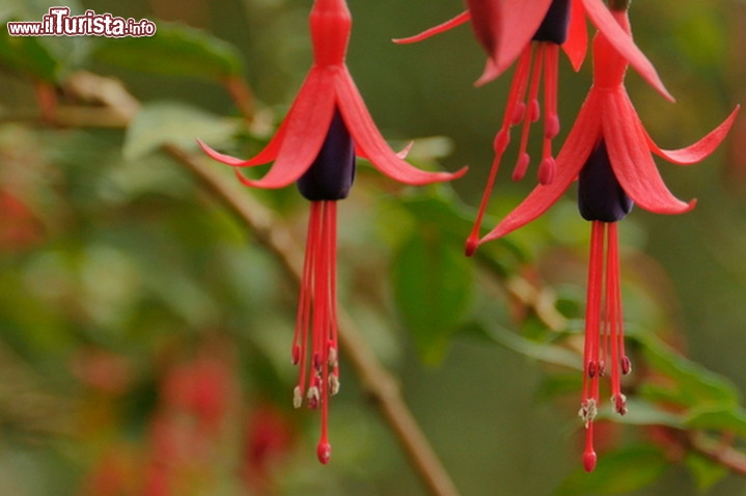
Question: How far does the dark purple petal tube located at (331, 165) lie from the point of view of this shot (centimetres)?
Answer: About 16.8 centimetres.

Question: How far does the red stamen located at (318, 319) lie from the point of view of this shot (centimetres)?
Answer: About 17.8 centimetres.

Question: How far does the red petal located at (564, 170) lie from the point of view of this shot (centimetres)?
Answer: About 16.6 centimetres.

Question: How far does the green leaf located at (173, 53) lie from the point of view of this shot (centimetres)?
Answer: About 22.5 centimetres.

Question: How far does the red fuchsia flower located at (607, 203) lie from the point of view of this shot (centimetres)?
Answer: About 16.9 centimetres.

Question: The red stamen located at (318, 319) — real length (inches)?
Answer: About 1.2 inches.

